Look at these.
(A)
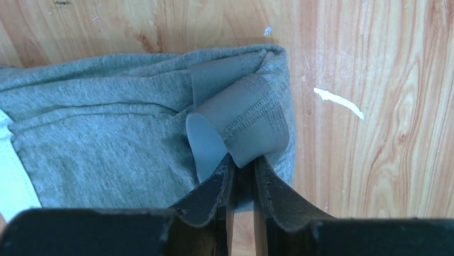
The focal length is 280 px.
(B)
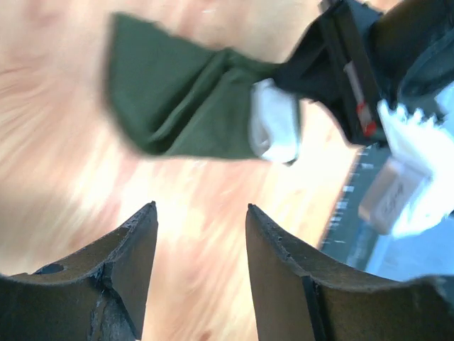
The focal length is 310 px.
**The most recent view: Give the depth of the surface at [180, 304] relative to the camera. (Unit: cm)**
29.3 centimeters

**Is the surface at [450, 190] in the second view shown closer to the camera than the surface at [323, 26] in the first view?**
No

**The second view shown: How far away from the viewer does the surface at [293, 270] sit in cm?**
7.6 centimeters

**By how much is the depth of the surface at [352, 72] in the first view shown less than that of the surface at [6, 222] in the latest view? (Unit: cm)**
5.9 centimeters

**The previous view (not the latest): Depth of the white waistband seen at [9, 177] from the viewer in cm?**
16.2 centimeters

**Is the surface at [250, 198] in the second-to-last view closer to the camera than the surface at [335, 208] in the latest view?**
Yes

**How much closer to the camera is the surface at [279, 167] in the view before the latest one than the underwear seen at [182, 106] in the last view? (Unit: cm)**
10.4 centimeters

